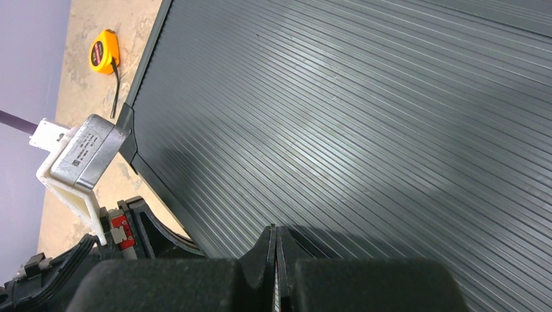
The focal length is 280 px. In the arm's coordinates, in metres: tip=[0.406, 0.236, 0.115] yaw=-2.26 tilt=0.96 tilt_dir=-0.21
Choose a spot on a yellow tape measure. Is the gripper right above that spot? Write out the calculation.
Yellow tape measure: at (104, 60)
Where the gripper would land: (284, 226)
Offset right in the picture ≈ -0.367 m
Offset up in the picture ≈ 0.213 m
Picture right, in the arm's axes = (cos(yaw), sin(yaw)) = (cos(-2.26), sin(-2.26)) = (-0.636, -0.772)
Picture up, in the arm's axes = (-sin(yaw), cos(yaw)) = (0.772, -0.636)
Move = offset right × picture right + offset up × picture up = -0.367 × (-0.636, -0.772) + 0.213 × (0.772, -0.636) = (0.398, 0.148) m
New position = tip + move = (0.406, 0.236) + (0.398, 0.148) = (0.804, 0.384) m
Distance to move = √(0.398² + 0.148²) = 0.425 m
Lined up (within 0.02 m)? 0.425 ≥ 0.02, so no
